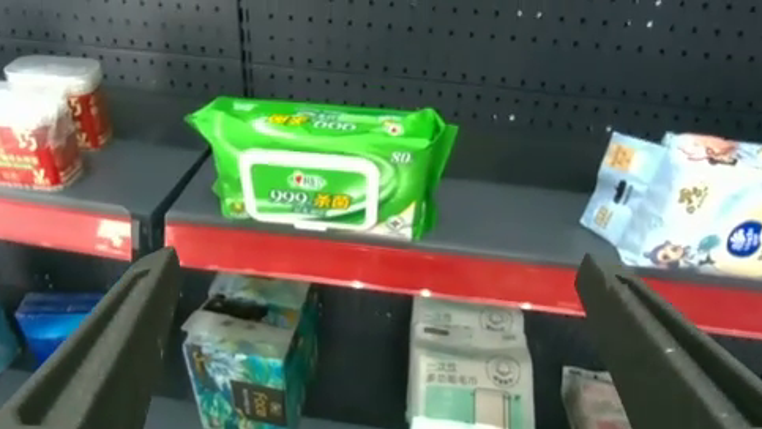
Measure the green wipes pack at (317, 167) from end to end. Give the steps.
Physical size ≈ 18.8 cm
Endpoints: (215, 162), (441, 175)
Size in the image = √((441 - 215)² + (175 - 162)²) = 226 px
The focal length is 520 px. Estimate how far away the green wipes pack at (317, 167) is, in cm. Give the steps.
Distance = focal length · physical size / size in the image = 520 · 18.8 / 226 = 43.3 cm
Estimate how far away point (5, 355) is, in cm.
77.8
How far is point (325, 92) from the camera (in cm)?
66.3
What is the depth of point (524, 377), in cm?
74.0
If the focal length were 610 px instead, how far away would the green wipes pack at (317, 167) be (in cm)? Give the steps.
Distance = focal length · physical size / size in the image = 610 · 18.8 / 226 = 50.7 cm
